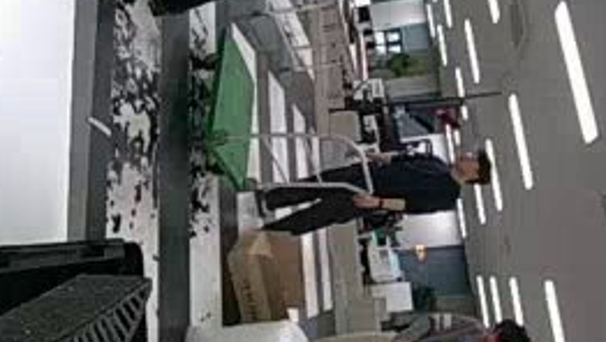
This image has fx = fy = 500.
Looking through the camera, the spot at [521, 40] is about 577 cm away.
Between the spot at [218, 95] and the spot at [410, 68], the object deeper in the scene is the spot at [410, 68].
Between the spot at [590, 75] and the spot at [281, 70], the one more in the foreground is the spot at [590, 75].
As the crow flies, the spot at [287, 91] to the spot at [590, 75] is 289 cm.
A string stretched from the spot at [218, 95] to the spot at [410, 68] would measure 889 cm.
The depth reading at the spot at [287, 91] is 535 cm.
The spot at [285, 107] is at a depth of 510 cm.
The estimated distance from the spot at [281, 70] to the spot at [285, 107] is 39 cm.
